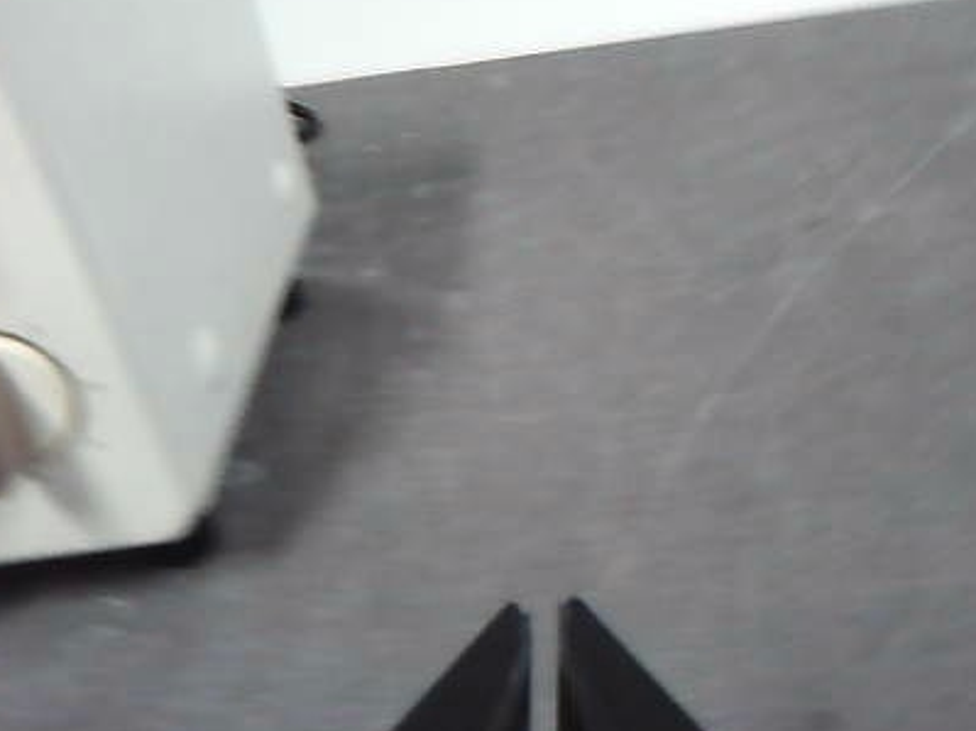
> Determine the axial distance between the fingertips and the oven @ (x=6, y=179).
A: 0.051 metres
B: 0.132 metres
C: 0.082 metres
B
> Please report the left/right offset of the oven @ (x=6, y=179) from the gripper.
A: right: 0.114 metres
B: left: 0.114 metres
B
